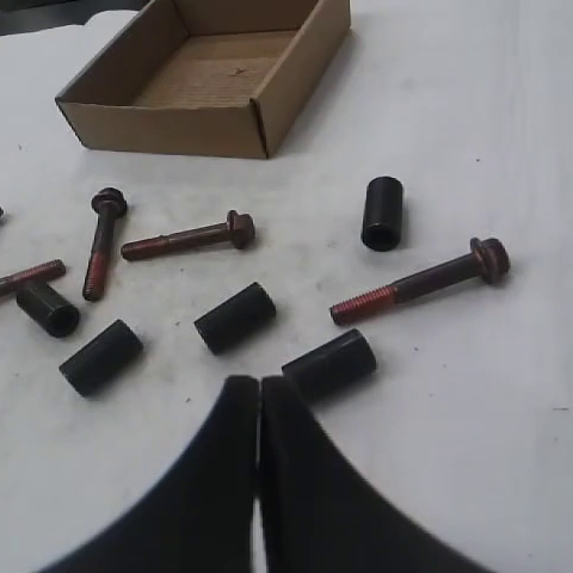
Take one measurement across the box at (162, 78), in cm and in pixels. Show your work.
Physical size ≈ 16.4 cm
Opposite edges: (74, 78), (319, 78)
Apparent size = 319 − 74 = 245 px
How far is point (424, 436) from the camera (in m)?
0.209
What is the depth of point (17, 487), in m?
0.241
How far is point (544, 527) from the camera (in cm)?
17.9
